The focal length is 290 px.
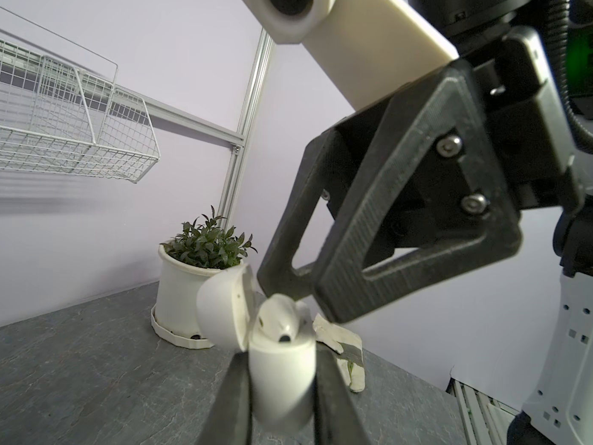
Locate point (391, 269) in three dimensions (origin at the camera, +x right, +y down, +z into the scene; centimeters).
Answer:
(2.7, 1.2, 8.5)

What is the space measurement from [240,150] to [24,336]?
0.644m

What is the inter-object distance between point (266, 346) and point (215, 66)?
0.761 meters

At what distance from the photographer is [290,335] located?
8.4cm

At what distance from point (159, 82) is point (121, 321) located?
17.70 inches

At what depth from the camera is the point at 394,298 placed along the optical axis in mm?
85

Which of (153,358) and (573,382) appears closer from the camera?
(573,382)

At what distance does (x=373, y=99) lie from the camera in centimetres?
11.5

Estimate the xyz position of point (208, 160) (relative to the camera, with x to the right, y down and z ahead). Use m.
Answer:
(-0.252, -0.165, 0.792)

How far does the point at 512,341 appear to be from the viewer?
27.43 inches

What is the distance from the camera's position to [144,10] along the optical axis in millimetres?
488

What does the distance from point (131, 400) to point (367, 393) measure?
409 mm

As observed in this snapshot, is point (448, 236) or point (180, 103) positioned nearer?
point (448, 236)

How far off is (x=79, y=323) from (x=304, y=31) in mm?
584

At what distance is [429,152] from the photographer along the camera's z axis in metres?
0.094

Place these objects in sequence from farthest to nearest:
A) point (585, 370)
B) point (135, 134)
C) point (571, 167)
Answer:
point (135, 134)
point (585, 370)
point (571, 167)

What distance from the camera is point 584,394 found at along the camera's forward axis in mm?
333

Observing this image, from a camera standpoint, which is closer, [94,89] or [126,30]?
[94,89]

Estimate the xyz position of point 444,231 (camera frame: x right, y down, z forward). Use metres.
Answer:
(0.049, 0.003, 0.101)

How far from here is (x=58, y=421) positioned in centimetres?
32.8

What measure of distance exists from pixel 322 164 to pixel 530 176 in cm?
7.1

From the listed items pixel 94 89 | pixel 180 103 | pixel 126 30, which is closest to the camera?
pixel 94 89

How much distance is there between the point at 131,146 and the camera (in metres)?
0.543
